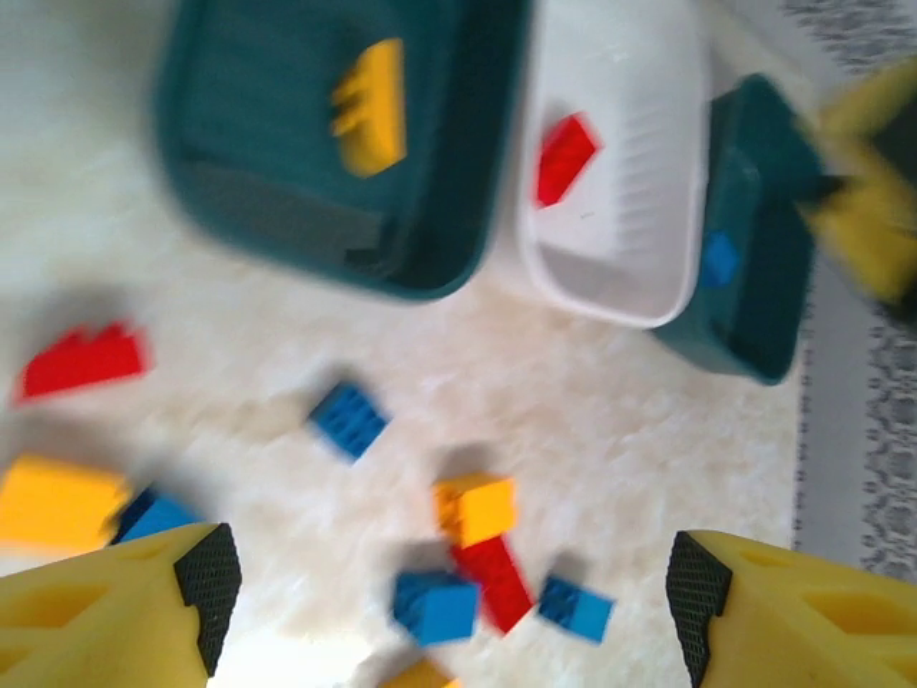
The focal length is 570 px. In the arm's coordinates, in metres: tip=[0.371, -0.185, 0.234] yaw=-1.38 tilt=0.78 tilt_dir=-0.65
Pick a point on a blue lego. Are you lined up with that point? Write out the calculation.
Blue lego: at (437, 602)
Going straight down, the gripper lands at: (182, 431)
Error right in the image ≈ 0.129 m
Error up in the image ≈ -0.100 m
Image right, in the arm's axes = (cos(yaw), sin(yaw)) = (cos(-1.38), sin(-1.38)) = (0.190, -0.982)
Image up, in the arm's axes = (-sin(yaw), cos(yaw)) = (0.982, 0.190)
Move = error right × image right + error up × image up = 0.129 × (0.190, -0.982) + (-0.100) × (0.982, 0.190) = (-0.074, -0.146) m
Goal = tip + move = (0.371, -0.185) + (-0.074, -0.146) = (0.297, -0.331) m
Distance to move = √((-0.074)² + (-0.146)²) = 0.164 m
Lined up (within 0.02 m)? 0.164 ≥ 0.02, so no
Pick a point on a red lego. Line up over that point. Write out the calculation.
Red lego: at (570, 144)
Going straight down, the gripper lands at: (182, 431)
Error right in the image ≈ 0.236 m
Error up in the image ≈ 0.187 m
Image right, in the arm's axes = (cos(yaw), sin(yaw)) = (cos(-1.38), sin(-1.38)) = (0.190, -0.982)
Image up, in the arm's axes = (-sin(yaw), cos(yaw)) = (0.982, 0.190)
Move = error right × image right + error up × image up = 0.236 × (0.190, -0.982) + 0.187 × (0.982, 0.190) = (0.228, -0.196) m
Goal = tip + move = (0.371, -0.185) + (0.228, -0.196) = (0.599, -0.381) m
Distance to move = √(0.228² + (-0.196)²) = 0.301 m
Lined up already (within 0.02 m)? 0.301 ≥ 0.02, so no
